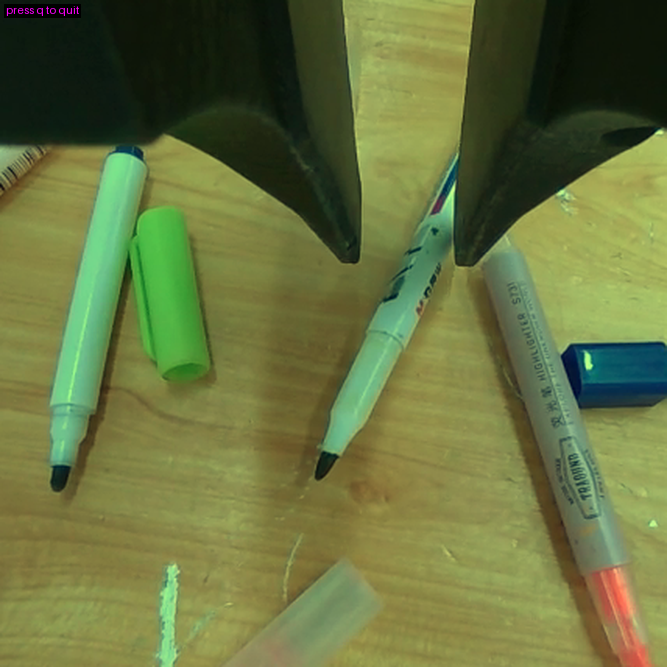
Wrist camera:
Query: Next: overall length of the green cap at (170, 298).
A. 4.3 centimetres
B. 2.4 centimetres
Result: A
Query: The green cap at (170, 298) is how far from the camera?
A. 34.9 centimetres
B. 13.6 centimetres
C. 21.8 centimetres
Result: B
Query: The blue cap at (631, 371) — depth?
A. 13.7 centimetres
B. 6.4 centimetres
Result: A
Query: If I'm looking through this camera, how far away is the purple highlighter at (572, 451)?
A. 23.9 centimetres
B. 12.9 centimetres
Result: B
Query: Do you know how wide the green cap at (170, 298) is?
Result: 1.5 centimetres
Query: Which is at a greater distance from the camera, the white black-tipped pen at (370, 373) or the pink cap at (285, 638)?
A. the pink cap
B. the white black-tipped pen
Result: B
